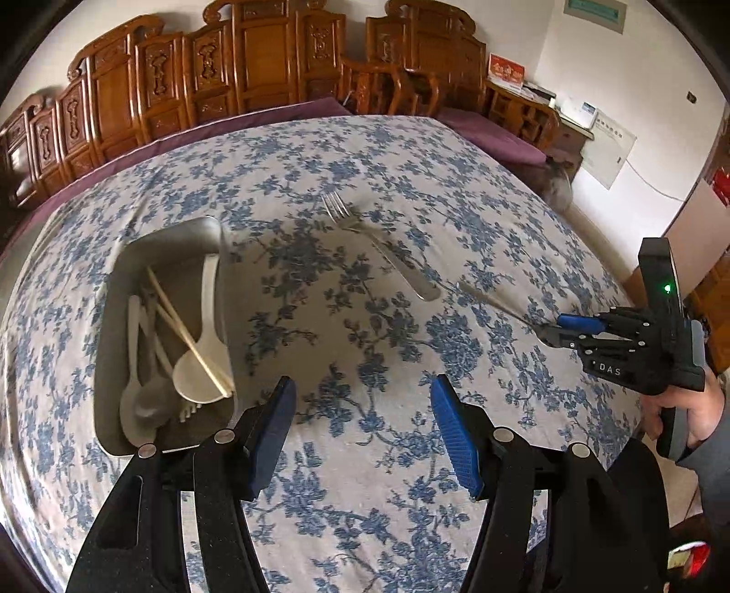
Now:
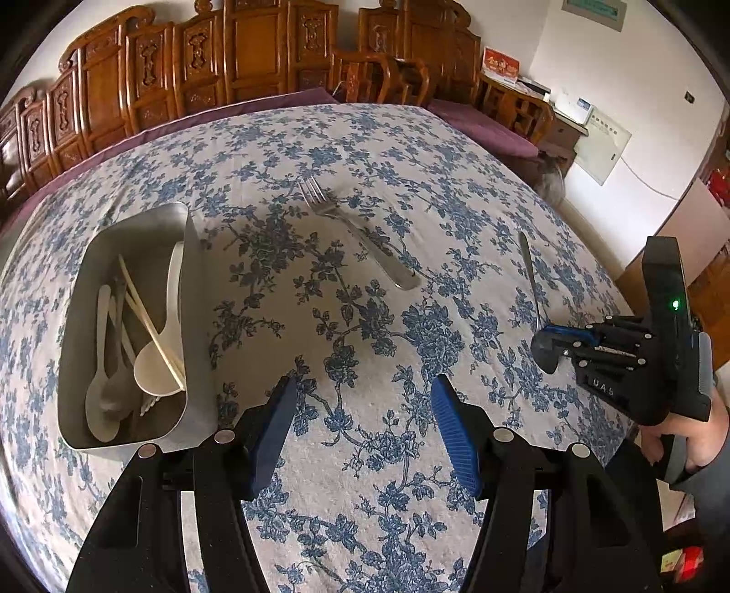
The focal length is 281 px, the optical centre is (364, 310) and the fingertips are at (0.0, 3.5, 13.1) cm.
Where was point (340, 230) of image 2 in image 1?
[365, 244]
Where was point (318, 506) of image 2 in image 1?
[353, 501]
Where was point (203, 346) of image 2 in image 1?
[239, 355]
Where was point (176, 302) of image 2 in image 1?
[212, 312]
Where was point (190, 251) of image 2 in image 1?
[222, 264]
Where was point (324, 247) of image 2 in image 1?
[351, 261]
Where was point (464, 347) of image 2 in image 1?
[482, 353]
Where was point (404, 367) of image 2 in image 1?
[430, 373]
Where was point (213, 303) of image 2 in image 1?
[247, 314]
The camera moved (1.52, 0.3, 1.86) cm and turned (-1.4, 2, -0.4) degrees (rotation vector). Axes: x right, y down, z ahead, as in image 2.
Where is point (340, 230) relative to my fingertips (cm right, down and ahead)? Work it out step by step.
In image 1: (365, 244)
Lens distortion: small
Corrected for the turn = (365, 244) rotated by (1.4, -2, 0.4) degrees = (356, 237)
Parallax in x = 356 - 340 = 16 px
Pixels from centre = 356 - 364 = -8 px
Depth = (focal length * move right - pixels from centre * move ahead) / parallax = (281 * 1.52 - (-8) * 1.86) / 16 = (427.12 - (-14.88)) / 16 = 442 / 16 = 27.6 cm
Right of the camera ~ -2.4 cm
Down from the camera ~ -8.1 cm
Offset = (right, down, depth) - fingertips = (-2.4, -8.1, 27.6) - (0.0, 3.5, 13.1) = (-2.4, -11.6, 14.5) cm
Between the fingers? no
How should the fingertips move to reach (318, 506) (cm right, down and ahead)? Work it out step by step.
In image 1: (353, 501)
Lens distortion: too large to triangulate
Estimated depth ~ 14.4 cm
Right of the camera ~ -2.9 cm
Down from the camera ~ 12.3 cm
Offset = (right, down, depth) - fingertips = (-2.9, 12.3, 14.4) - (0.0, 3.5, 13.1) = (-2.9, 8.8, 1.3) cm
Between the fingers? no
